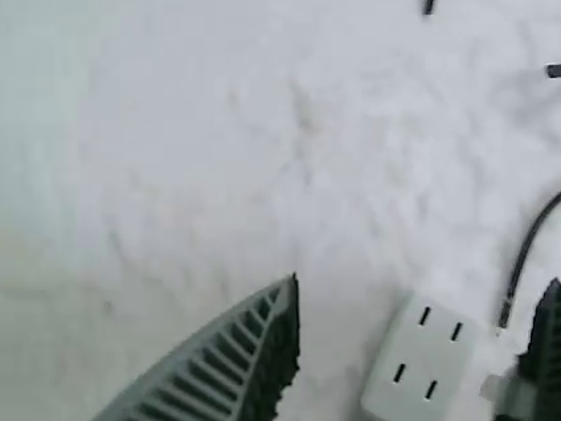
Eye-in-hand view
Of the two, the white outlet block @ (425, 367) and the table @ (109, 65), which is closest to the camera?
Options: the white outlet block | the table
the white outlet block
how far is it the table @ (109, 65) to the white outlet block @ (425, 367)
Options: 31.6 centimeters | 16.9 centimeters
16.9 centimeters
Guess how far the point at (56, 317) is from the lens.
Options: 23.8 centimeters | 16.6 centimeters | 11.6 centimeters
23.8 centimeters
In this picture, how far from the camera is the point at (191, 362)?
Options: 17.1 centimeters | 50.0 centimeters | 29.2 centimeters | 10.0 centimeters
10.0 centimeters
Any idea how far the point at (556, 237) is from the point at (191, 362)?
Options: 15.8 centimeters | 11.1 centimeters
15.8 centimeters
